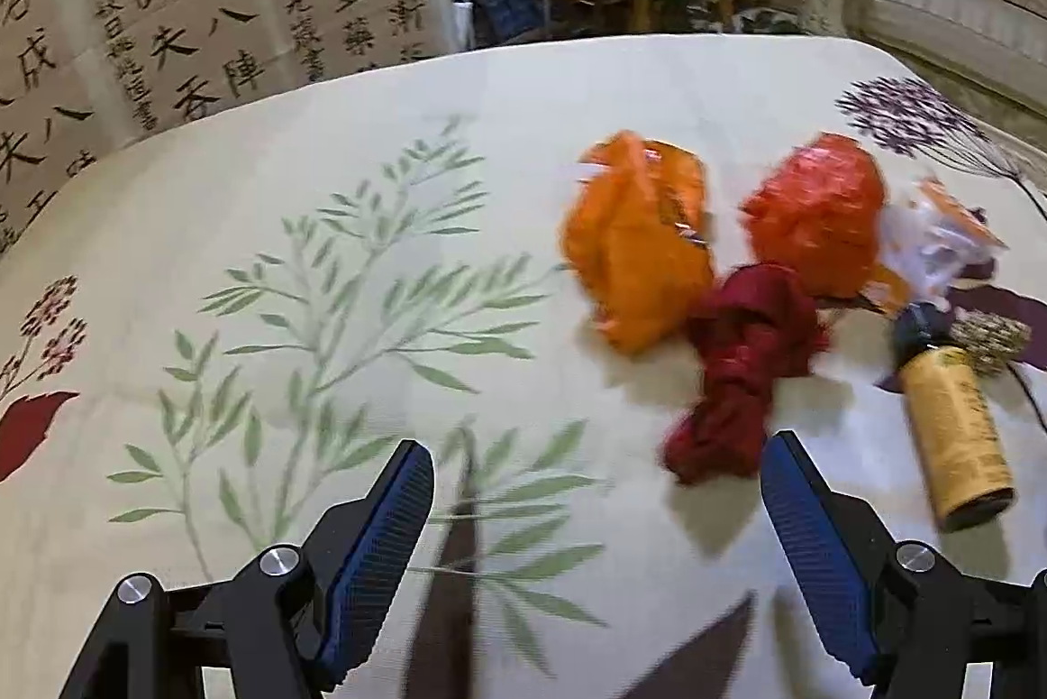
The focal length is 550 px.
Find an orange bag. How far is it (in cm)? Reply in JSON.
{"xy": [639, 252], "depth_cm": 16.1}
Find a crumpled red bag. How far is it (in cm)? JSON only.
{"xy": [819, 216], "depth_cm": 16.7}
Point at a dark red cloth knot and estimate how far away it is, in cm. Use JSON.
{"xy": [738, 388], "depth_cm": 14.2}
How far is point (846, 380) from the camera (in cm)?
16.5
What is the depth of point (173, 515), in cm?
13.6
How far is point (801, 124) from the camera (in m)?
0.280
